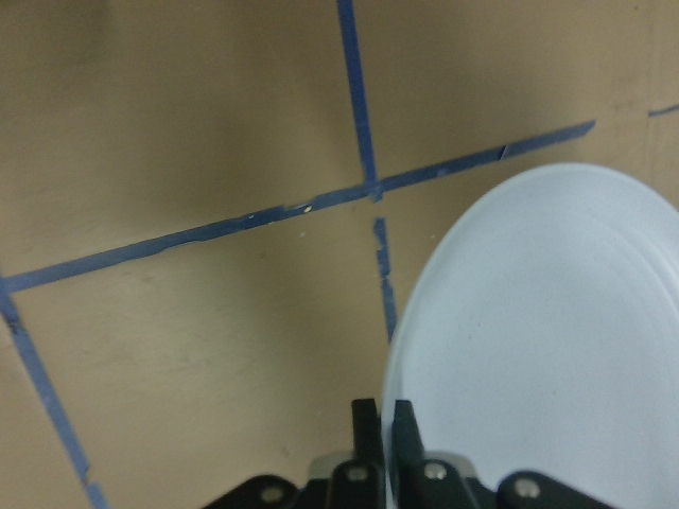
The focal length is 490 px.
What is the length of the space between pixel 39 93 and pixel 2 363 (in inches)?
6.62

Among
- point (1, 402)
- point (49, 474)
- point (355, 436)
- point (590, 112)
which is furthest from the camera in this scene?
point (590, 112)

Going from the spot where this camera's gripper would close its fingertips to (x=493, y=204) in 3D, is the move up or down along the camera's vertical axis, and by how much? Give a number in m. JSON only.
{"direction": "up", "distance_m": 0.077}

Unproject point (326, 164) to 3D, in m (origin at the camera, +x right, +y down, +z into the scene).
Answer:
(-0.011, -0.061, 0.327)

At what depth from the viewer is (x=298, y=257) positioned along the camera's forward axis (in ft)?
1.125

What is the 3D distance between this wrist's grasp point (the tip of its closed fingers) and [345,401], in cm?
24.4

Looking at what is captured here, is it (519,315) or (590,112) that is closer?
(519,315)

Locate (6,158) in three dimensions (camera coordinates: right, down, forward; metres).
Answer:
(-0.186, -0.054, 0.271)

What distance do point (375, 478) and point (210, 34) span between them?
0.849ft

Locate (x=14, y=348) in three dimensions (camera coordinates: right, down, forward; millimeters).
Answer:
(-205, 57, 307)

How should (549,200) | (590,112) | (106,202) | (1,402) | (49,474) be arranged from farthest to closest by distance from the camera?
1. (590,112)
2. (49,474)
3. (1,402)
4. (106,202)
5. (549,200)

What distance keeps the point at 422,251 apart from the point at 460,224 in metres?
0.191

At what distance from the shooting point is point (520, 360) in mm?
200

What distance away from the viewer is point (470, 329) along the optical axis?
0.640 ft

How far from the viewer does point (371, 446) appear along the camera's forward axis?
5.05 inches

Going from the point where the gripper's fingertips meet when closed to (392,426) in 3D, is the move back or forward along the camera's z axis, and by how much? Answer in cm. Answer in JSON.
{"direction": "back", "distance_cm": 2.0}

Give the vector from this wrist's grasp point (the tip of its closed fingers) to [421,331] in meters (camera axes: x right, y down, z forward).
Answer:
(0.018, -0.029, 0.026)

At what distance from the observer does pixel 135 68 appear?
0.904 feet

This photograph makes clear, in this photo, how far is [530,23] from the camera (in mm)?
336

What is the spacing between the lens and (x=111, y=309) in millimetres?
316

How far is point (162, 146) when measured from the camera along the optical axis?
0.962 feet

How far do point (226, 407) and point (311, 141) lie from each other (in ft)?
0.669

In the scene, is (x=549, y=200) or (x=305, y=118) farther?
(x=305, y=118)

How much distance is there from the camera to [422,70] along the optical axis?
32.5cm

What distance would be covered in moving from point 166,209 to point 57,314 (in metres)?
0.095

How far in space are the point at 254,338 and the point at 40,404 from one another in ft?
0.473
